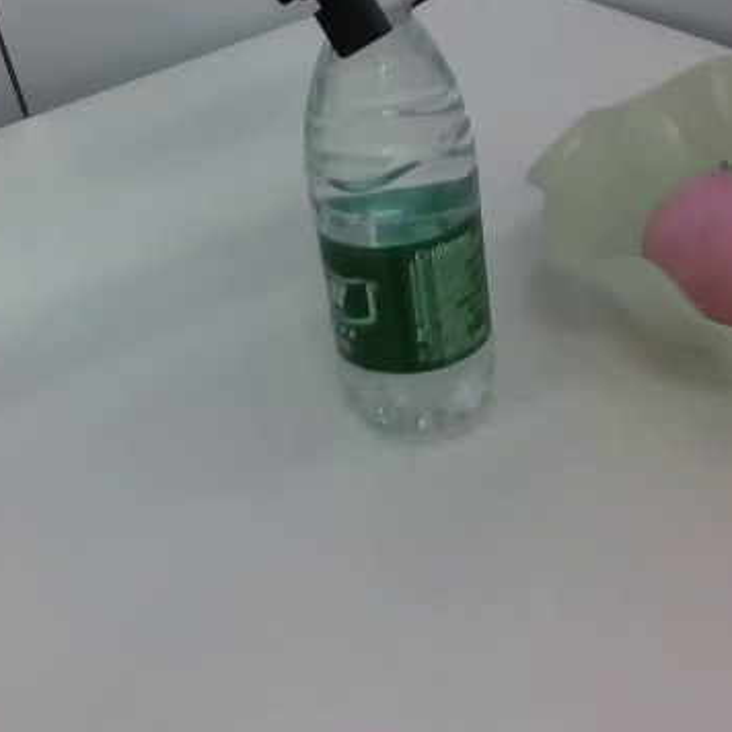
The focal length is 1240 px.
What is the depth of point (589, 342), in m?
0.50
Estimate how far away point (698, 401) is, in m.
0.46
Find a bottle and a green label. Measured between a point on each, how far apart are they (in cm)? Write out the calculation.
Bottle: at (391, 142), depth: about 41.8 cm
Green label: at (410, 305), depth: about 43.9 cm
Difference in the image plane: about 5.6 cm
Depth difference = 43.9 - 41.8 = 2.1 cm
Total distance = sqrt(difference in the image plane^2 + depth difference^2) = sqrt(5.6^2 + 2.1^2) = 6.0 cm
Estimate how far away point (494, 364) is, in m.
0.50
